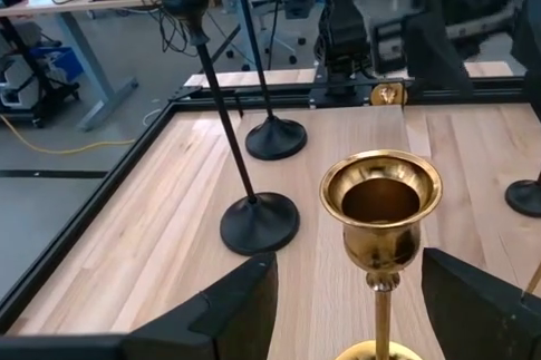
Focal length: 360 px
The separation between the fingertips and the black holder at column 276, row 139 measures 301 millimetres.
In the left-right direction, the gold holder at column 382, row 190 is displaced from the claw by 10 millimetres to the right.
To face the black stem at column 203, row 55 head-on, the hand should translate 79 millimetres to the left and 66 millimetres up.
